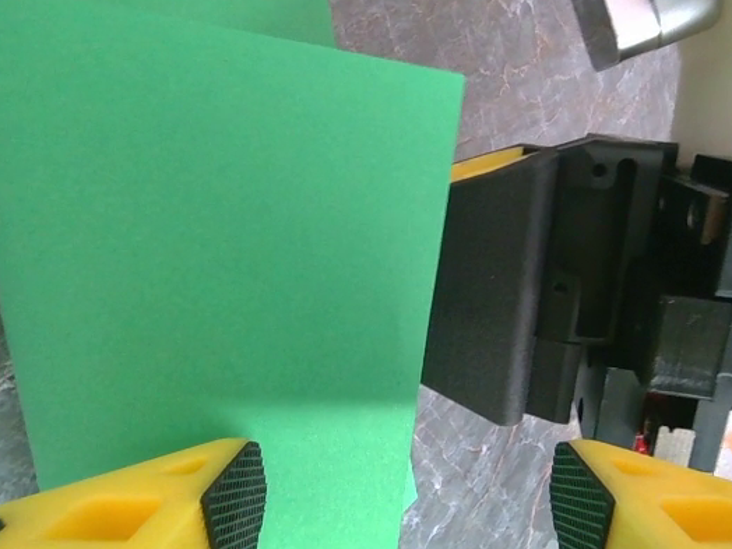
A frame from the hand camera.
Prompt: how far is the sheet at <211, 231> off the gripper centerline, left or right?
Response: Left by 0.030 m.

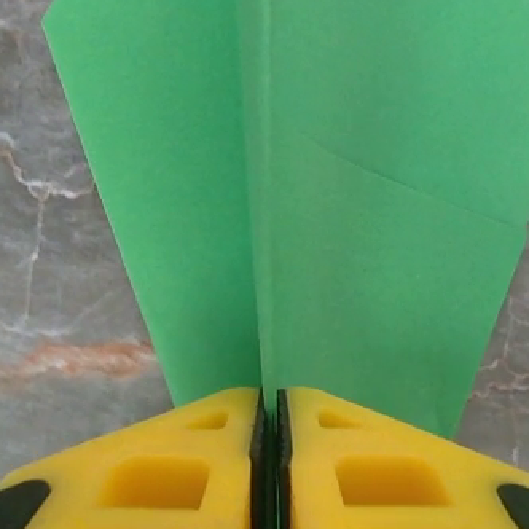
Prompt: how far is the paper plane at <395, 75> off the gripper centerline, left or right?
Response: Right by 0.021 m.

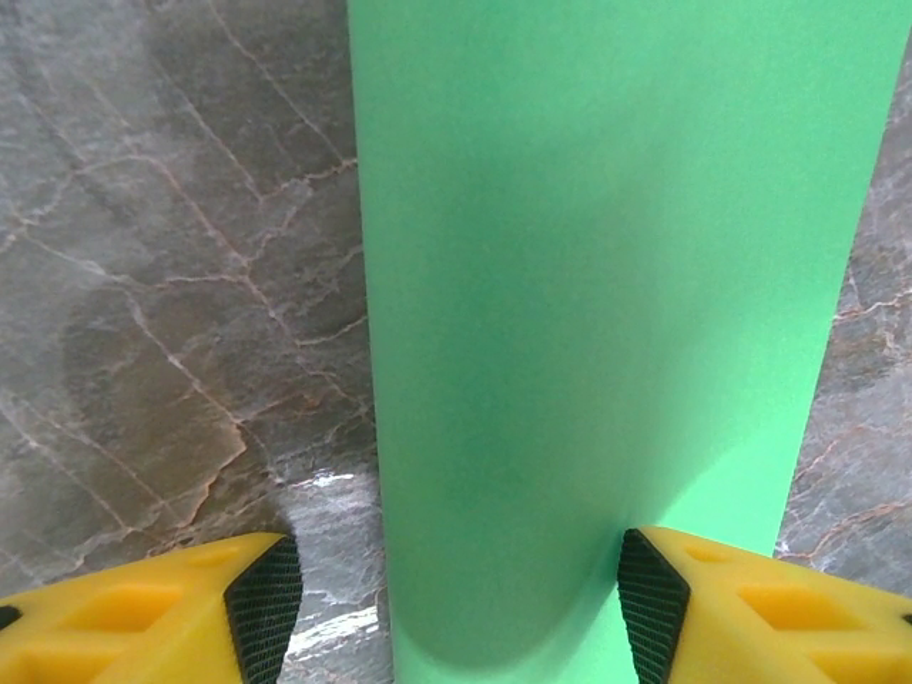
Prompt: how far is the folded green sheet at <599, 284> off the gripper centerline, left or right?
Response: Right by 0.021 m.

